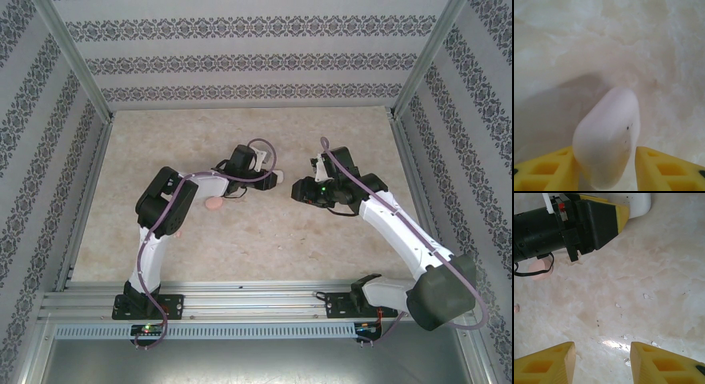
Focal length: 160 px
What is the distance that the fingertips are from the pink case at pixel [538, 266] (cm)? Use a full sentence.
The distance from the fingertips to the pink case at pixel [538, 266] is 28.8cm.
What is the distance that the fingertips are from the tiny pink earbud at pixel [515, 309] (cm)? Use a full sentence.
The distance from the fingertips to the tiny pink earbud at pixel [515, 309] is 39.7cm.
